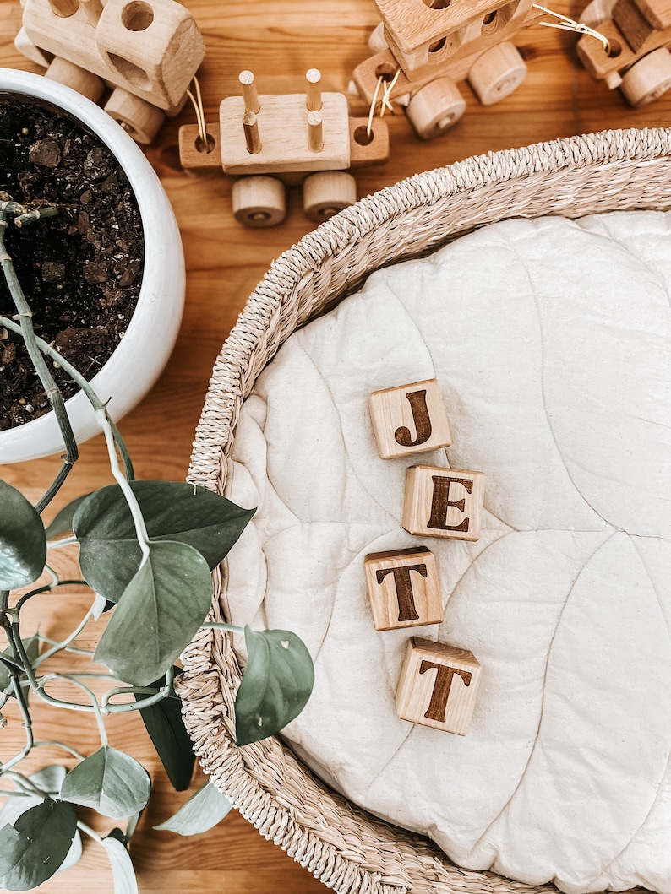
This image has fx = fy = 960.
| depth reading for the green heart-shaped leaf at pixel (160, 522) | 42.4 cm |
| the wooden letter block at pixel (438, 685) depth (from camera) | 53.2 cm |
| camera range to the pale wood toy at pixel (285, 149) | 58.8 cm |
| depth to the spot at (274, 228) | 63.8 cm |
| lens-to-wooden toy wheel at pixel (436, 107) distance | 60.5 cm |
| depth of the spot at (611, 405) | 56.1 cm |
| additional distance the spot at (668, 106) beyond the spot at (576, 554) | 8.7 cm |
| the green heart-shaped leaf at pixel (160, 522) / the wooden letter block at pixel (438, 685) distance | 19.9 cm |
